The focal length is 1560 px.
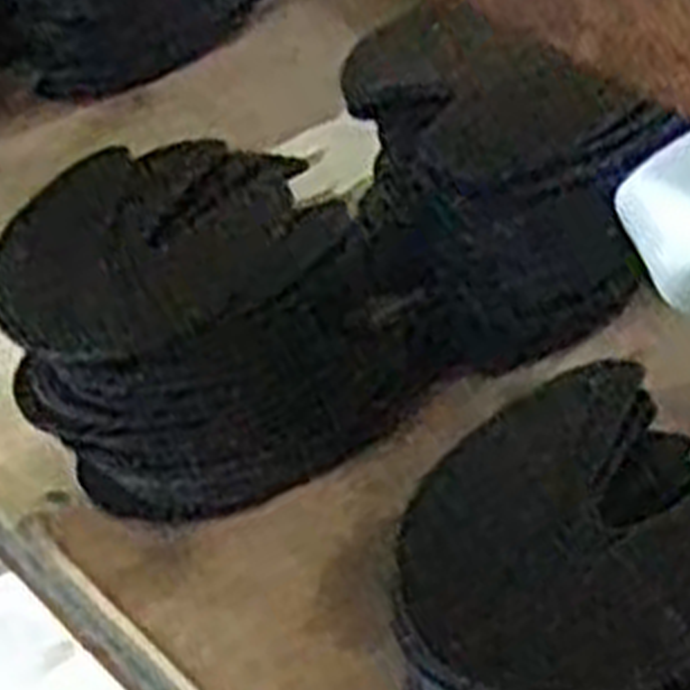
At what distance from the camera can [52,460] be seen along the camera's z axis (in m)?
0.55

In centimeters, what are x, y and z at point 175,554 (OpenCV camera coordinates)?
(-5.6, 7.0, 52.5)

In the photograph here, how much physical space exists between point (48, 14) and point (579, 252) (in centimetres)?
33.2

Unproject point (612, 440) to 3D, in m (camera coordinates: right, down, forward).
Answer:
(0.070, 0.025, 0.402)

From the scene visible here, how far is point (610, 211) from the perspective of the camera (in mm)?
541

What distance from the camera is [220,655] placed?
18.96 inches

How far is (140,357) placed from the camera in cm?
48.1

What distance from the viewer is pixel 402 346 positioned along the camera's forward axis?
0.53 metres

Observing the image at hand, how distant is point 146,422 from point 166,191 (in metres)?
0.08

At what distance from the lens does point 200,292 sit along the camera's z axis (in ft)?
1.57

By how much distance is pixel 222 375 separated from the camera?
49.7cm

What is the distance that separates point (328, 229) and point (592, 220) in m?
0.10

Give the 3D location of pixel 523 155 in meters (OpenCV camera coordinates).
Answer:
(0.058, -0.062, 0.507)

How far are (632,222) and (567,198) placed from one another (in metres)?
0.02

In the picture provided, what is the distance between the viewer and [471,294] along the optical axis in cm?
53.3

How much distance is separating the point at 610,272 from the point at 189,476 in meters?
0.17

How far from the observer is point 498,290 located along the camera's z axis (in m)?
0.54

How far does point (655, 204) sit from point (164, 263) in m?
0.16
